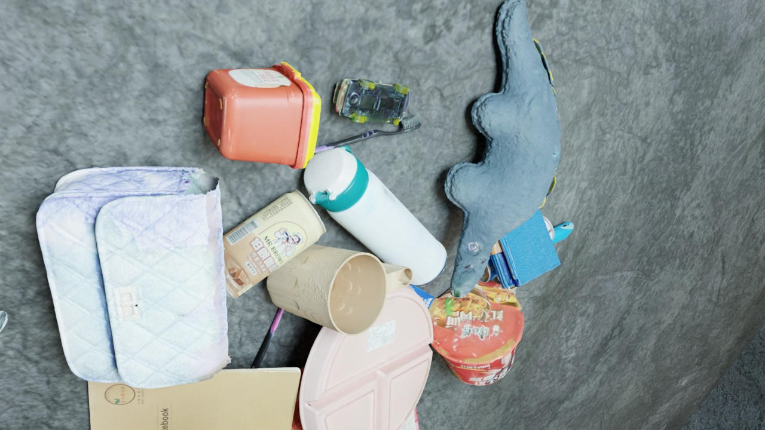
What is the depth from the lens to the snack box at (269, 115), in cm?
46.6
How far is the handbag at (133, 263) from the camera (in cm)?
46.6
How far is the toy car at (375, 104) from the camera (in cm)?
56.0
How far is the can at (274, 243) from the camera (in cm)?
54.8
